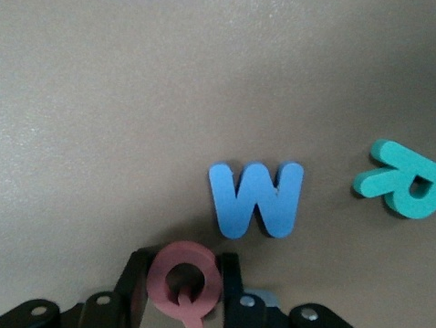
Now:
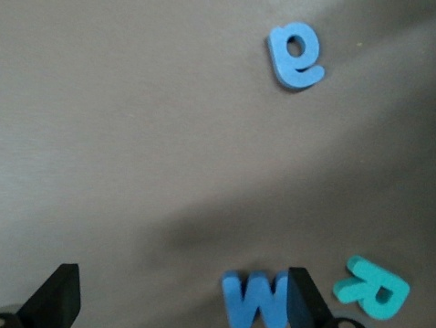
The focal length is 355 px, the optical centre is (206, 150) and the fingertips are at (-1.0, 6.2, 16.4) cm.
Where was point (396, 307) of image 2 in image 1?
out of view
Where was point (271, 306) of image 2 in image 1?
[273, 203]
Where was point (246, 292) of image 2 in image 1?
[240, 186]
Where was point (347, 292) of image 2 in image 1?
[371, 185]
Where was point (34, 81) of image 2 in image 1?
out of view
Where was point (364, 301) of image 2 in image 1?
[394, 194]
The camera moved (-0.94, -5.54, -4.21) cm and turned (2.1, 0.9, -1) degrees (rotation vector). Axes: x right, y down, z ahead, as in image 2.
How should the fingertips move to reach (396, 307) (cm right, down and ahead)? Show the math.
Same point in image 1: out of view, so can't triangulate
Depth ~ 18.7 cm
Right of the camera ~ 10.1 cm
Down from the camera ~ 8.4 cm
From the fingertips = (right, down, depth) - fingertips = (10.1, 8.4, 18.7) - (-1.0, 6.2, 16.4) = (11.1, 2.2, 2.3) cm
Between the fingers? no
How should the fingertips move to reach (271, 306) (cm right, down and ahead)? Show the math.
Same point in image 1: (273, 203)
Lens distortion: small
With the camera's turn undone = (273, 203) rotated by (-2.1, -0.9, 1) degrees = (267, 217)
Disparity in y = 217 - 306 = -89 px
Pixels from centre = 217 - 150 = 67 px
Depth = (focal length * move down - pixels from centre * move ahead) / disparity = (355 * (-5.54) - 67 * (-4.21)) / (-89) = (-1966.7 - (-282.07)) / (-89) = -1684.63 / (-89) = 18.9 cm
Right of the camera = (x - centre x) * depth / focal length = (271 - 206) * 18.9 / 355 = 3.5 cm
Down from the camera = (y - centre y) * depth / focal length = (306 - 150) * 18.9 / 355 = 8.3 cm
From the fingertips = (right, down, depth) - fingertips = (3.5, 8.3, 18.9) - (-1.0, 6.2, 16.4) = (4.5, 2.1, 2.5) cm
Between the fingers? no
